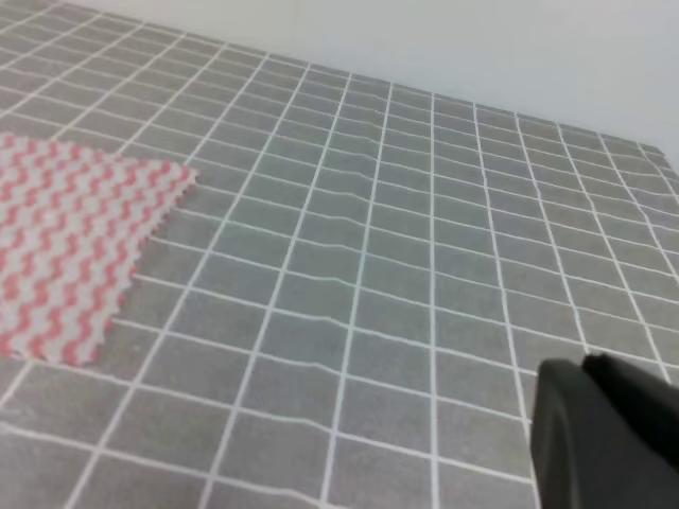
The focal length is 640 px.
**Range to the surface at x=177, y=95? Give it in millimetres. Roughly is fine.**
564 mm

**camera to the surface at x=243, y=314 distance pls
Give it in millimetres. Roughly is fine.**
354 mm

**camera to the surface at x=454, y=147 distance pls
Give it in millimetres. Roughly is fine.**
595 mm

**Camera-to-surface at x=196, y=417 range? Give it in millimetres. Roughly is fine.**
293 mm

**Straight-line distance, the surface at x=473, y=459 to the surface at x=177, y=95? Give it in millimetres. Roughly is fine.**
407 mm

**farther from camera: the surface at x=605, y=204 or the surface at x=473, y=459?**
The surface at x=605, y=204

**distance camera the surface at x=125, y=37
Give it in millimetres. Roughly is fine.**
648 mm

